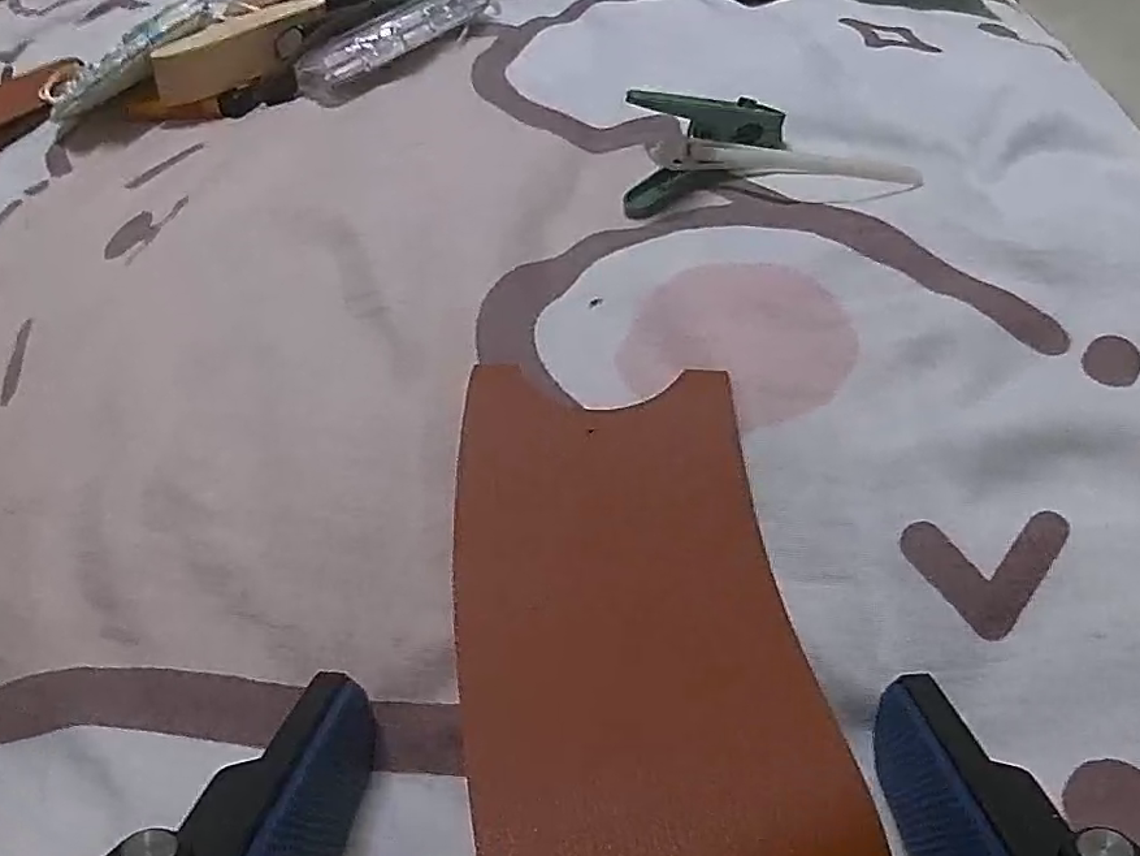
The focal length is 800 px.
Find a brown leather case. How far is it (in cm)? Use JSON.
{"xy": [681, 847], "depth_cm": 7.8}
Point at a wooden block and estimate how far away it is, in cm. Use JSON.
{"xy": [233, 48], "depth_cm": 26.4}
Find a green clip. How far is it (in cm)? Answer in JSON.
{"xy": [710, 120], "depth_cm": 18.6}
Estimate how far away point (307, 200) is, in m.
0.20
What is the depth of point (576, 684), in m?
0.09
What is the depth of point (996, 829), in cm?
7.4
